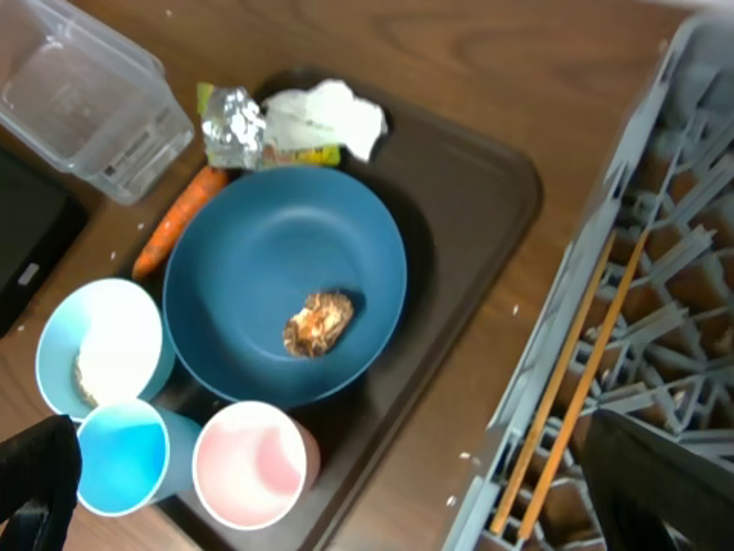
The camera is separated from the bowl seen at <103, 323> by 45.1cm.
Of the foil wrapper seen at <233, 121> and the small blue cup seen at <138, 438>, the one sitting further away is the foil wrapper.
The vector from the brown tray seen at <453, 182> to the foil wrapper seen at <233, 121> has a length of 21.7cm.
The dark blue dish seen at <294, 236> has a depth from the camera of 45.5cm.
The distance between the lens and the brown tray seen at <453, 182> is 44.4cm.
